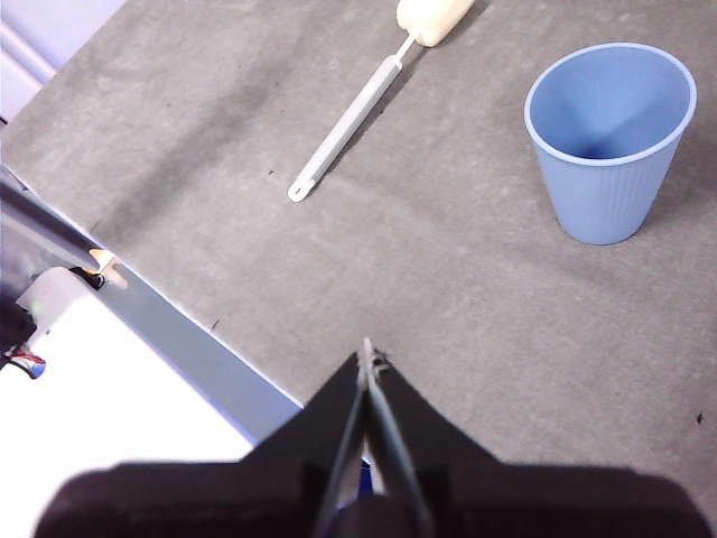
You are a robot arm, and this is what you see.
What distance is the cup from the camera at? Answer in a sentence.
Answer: The camera is 31.0 centimetres from the cup.
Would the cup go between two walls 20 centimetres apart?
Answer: yes
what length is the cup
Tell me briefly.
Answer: About 11.3 centimetres, I think.
